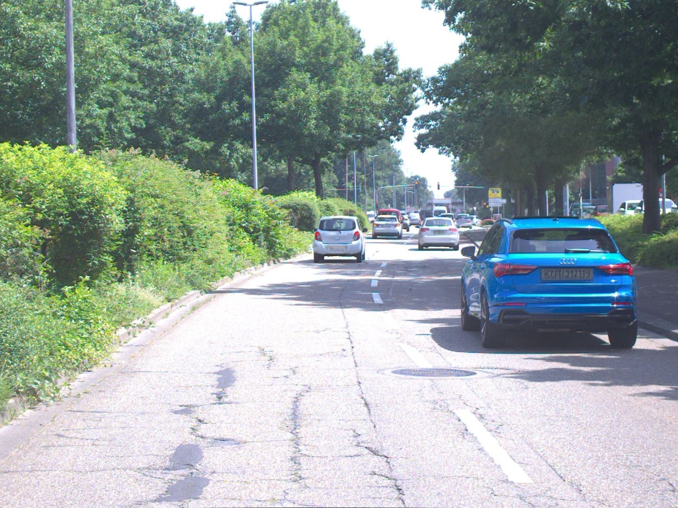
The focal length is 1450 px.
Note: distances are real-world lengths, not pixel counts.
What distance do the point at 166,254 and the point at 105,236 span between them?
7524 millimetres

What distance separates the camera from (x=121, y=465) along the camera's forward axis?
891cm

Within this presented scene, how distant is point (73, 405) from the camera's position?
1165 cm

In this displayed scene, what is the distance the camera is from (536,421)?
36.4 ft

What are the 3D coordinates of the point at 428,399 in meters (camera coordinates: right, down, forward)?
(0.76, 1.23, 12.28)

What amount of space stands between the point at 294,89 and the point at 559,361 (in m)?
59.5

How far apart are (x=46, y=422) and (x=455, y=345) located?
7.82 metres

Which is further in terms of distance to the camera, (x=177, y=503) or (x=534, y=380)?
(x=534, y=380)

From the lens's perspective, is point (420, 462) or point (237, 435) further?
point (237, 435)

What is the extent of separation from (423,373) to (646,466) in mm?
5360

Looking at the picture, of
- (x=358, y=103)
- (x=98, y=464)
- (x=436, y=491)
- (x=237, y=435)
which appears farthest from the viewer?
(x=358, y=103)

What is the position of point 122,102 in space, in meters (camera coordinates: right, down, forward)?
(-10.28, -7.16, 68.81)

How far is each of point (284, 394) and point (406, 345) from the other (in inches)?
200

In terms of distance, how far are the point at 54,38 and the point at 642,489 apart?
155ft

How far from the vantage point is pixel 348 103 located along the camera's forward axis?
75.7 meters

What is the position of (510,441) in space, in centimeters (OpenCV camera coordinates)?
(119, 129, 1006)

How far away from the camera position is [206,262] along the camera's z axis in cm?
2879

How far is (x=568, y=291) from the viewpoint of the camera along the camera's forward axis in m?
16.1

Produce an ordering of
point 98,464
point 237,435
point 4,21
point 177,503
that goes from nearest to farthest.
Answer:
1. point 177,503
2. point 98,464
3. point 237,435
4. point 4,21

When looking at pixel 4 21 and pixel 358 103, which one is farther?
pixel 358 103

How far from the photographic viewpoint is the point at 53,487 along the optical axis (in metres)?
8.05

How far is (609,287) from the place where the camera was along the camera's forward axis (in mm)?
16099

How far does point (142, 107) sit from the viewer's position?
228 feet
